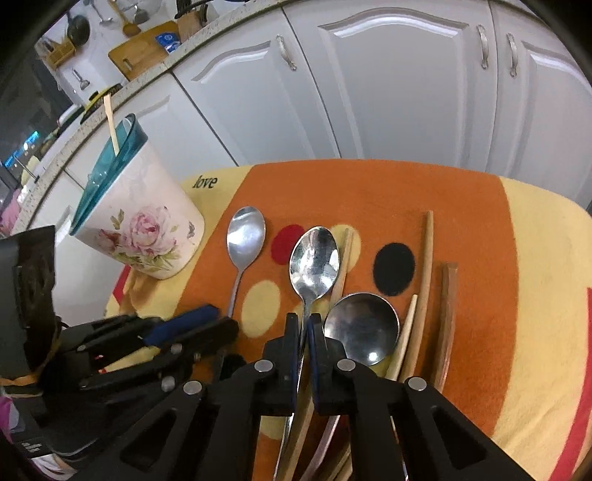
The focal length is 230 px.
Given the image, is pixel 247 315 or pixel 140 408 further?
pixel 247 315

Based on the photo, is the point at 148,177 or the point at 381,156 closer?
the point at 148,177

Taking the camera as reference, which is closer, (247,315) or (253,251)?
(247,315)

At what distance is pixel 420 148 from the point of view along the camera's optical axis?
0.487m

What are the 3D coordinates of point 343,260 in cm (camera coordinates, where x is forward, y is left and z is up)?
(14.7, -3.0, 0.2)

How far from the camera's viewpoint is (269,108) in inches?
22.10

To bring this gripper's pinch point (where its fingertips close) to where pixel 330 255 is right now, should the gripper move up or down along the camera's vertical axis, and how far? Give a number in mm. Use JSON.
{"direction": "up", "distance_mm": 41}

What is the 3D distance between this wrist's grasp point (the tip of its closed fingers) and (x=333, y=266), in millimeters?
42

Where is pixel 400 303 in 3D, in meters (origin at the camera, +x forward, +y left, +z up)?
(0.122, -0.060, -0.024)

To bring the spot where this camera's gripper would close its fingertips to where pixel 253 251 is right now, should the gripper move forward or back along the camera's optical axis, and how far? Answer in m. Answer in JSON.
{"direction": "forward", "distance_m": 0.050}

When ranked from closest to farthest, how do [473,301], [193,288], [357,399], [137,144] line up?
1. [357,399]
2. [473,301]
3. [137,144]
4. [193,288]

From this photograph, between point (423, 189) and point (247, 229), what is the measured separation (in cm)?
14.7

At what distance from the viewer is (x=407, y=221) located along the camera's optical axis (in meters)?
0.145

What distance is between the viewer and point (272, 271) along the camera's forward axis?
167 mm

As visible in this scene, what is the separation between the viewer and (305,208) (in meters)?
0.186

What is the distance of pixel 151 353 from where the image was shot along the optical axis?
17.0 centimetres

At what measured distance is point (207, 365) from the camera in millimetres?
148

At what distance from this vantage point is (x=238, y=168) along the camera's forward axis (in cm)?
26.4

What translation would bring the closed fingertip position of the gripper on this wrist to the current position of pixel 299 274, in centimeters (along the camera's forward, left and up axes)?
(1.1, 0.0, 3.0)

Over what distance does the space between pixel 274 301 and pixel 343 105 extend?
21.63 inches

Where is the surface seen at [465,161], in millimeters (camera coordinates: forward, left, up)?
(441, -445, 271)

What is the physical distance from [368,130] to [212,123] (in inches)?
21.39

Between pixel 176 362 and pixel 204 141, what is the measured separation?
0.828 meters

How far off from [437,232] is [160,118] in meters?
0.788

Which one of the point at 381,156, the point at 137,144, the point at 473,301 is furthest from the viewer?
the point at 381,156

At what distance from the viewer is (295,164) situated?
0.733ft

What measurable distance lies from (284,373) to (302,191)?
159 mm
